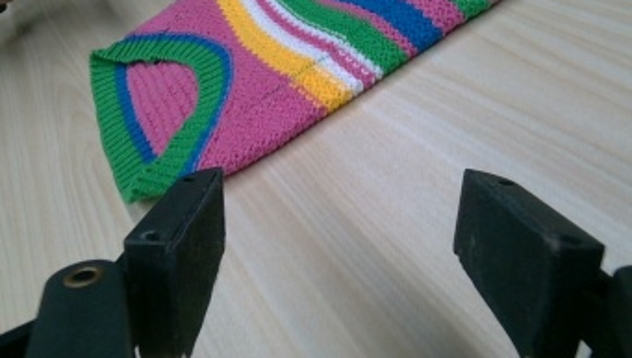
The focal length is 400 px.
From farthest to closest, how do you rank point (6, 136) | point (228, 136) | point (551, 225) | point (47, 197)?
1. point (6, 136)
2. point (47, 197)
3. point (228, 136)
4. point (551, 225)

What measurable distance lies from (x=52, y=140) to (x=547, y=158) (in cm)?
26.4

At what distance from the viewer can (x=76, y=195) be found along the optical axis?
0.685 ft

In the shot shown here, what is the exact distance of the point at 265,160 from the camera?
0.600ft

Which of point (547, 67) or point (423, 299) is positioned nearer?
point (423, 299)

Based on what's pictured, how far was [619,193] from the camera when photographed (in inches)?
5.15

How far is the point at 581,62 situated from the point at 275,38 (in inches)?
5.61

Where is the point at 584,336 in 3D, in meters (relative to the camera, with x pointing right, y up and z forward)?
(0.044, -0.026, 0.068)

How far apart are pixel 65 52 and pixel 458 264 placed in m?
0.317

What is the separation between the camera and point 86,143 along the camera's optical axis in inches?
9.07

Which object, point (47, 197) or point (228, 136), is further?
point (47, 197)

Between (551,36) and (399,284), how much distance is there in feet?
0.409

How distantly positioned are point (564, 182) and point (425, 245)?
5.1cm

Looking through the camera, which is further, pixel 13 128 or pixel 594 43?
pixel 13 128

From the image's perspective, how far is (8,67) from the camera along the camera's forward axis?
12.47 inches

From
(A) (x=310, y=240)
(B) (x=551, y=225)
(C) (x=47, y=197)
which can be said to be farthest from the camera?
(C) (x=47, y=197)

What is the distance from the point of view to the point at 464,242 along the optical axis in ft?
0.317

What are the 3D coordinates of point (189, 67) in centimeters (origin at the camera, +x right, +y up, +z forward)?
(-7.4, 6.5, 23.2)

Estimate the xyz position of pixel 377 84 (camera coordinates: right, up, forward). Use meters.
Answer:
(0.028, 0.044, 0.187)

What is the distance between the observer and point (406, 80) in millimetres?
182

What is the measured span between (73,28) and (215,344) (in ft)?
0.989

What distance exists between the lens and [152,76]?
240 mm

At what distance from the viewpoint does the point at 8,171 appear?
0.784 ft
